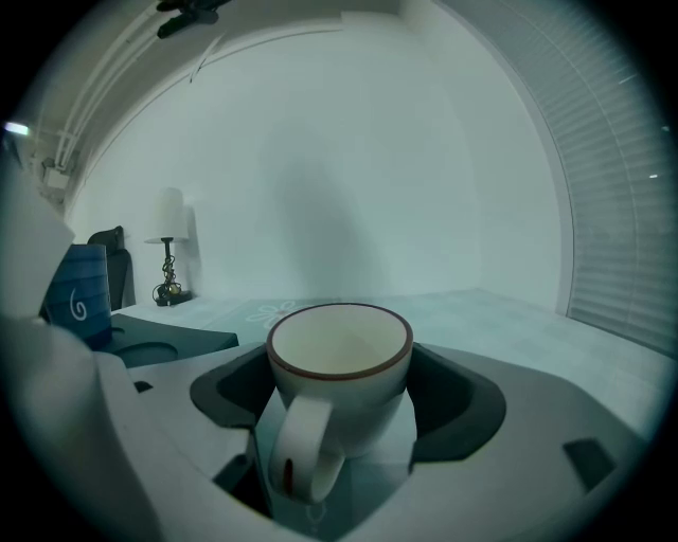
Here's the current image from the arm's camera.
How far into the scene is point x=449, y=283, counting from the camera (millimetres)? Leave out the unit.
451
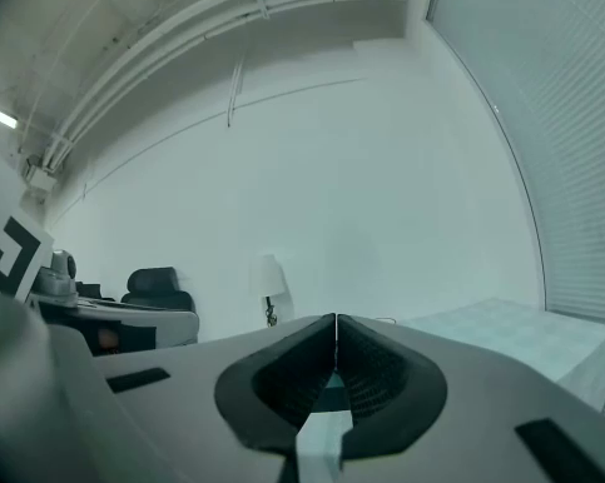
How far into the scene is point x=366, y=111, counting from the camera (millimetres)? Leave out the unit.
883
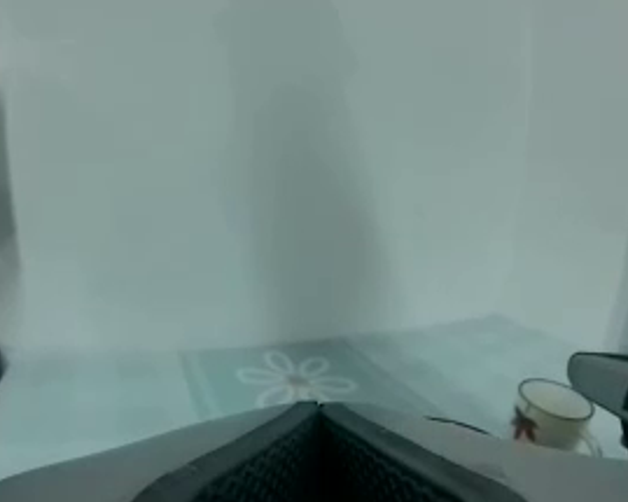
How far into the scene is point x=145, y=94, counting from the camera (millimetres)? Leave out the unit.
391
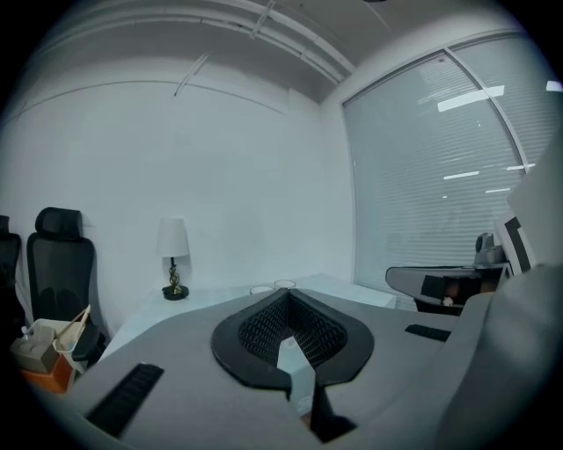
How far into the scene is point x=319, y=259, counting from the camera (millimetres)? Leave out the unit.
1097
